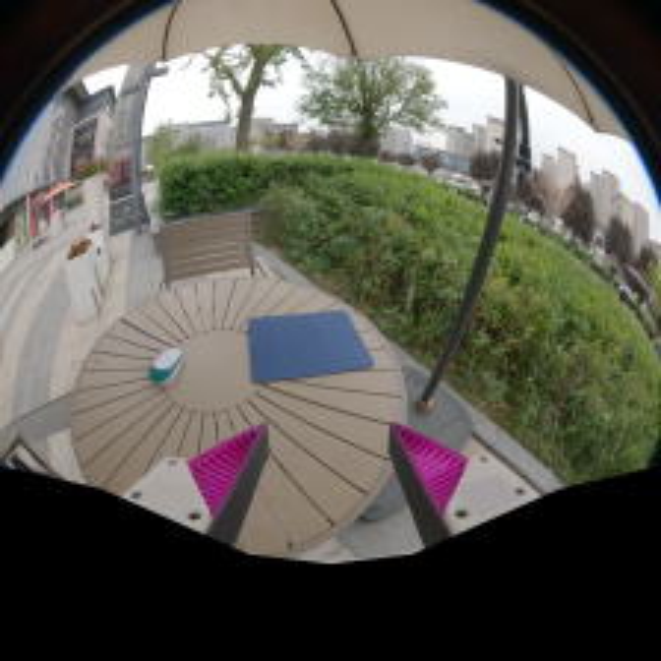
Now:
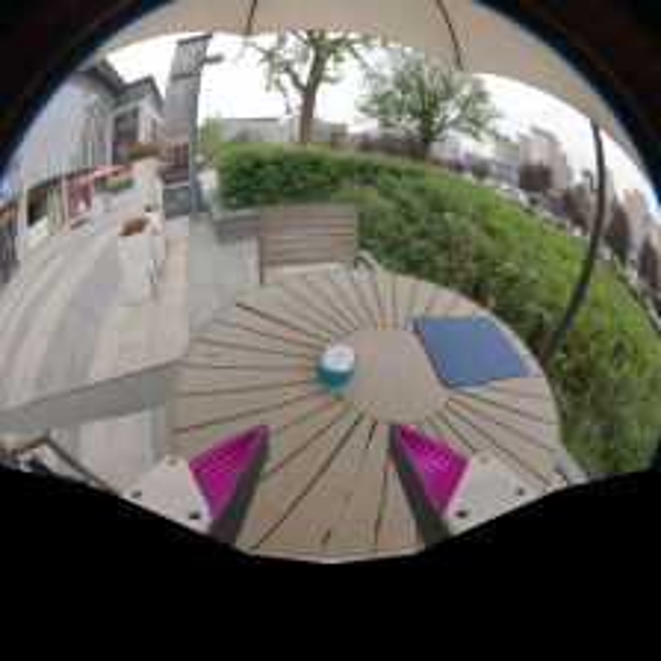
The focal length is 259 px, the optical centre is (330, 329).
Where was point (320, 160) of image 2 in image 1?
[251, 166]
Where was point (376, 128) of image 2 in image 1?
[314, 127]
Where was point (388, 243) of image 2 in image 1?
[310, 242]
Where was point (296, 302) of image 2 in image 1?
[161, 314]
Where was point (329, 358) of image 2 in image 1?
[159, 360]
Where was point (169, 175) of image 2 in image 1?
[116, 190]
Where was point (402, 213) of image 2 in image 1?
[326, 211]
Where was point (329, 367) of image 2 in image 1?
[157, 367]
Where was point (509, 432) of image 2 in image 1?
[315, 430]
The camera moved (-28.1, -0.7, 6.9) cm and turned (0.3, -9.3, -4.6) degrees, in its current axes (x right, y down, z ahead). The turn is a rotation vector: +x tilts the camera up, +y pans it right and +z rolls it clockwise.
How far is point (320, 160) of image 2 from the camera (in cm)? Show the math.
Same point in image 1: (251, 166)
Lens distortion: too large to triangulate
Depth by eye: about 294.9 cm
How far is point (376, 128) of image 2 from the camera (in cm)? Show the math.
Same point in image 1: (314, 127)
Lens distortion: too large to triangulate
Depth by eye: about 425.9 cm
